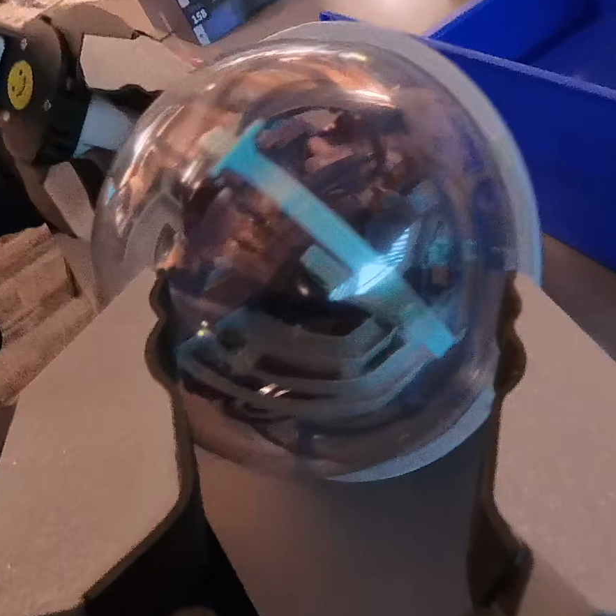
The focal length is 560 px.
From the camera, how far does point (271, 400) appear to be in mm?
145

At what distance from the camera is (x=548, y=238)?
28.8cm

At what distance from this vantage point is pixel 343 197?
13.9 cm

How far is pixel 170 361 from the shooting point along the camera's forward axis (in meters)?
0.116

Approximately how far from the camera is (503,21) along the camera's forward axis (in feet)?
1.279

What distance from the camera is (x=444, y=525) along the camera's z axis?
213 millimetres

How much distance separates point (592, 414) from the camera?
0.280 feet

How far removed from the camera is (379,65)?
14.8 cm

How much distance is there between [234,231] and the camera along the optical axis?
148 mm
